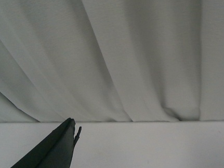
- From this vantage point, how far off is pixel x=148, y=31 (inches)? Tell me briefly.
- The distance from the camera to pixel x=148, y=31 is 9.6 inches.
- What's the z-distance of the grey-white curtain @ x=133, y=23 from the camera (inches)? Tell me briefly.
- From the lens, the grey-white curtain @ x=133, y=23 is about 8.8 inches away.
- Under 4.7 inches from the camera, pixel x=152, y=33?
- No.
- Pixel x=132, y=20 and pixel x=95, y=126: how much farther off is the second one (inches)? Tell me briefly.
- The range offset of pixel x=95, y=126 beyond pixel x=132, y=20 is 8.4 inches.
